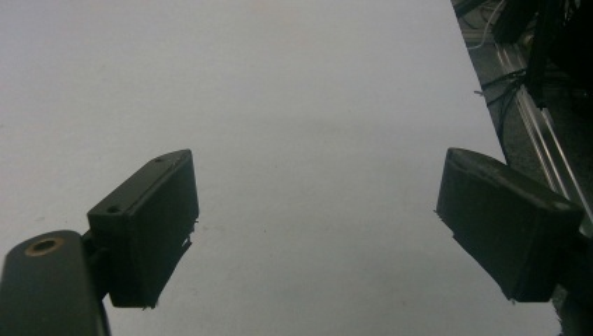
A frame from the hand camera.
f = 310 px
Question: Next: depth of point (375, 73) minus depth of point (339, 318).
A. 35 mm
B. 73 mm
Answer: B

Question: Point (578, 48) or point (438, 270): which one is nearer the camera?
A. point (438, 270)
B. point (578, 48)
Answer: A

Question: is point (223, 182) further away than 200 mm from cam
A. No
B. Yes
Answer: A

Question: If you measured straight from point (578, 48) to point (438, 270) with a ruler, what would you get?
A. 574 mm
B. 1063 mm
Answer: B

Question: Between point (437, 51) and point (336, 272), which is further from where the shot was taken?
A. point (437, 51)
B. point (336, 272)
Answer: A

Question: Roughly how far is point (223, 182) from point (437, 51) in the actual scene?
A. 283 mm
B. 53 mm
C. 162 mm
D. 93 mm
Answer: C

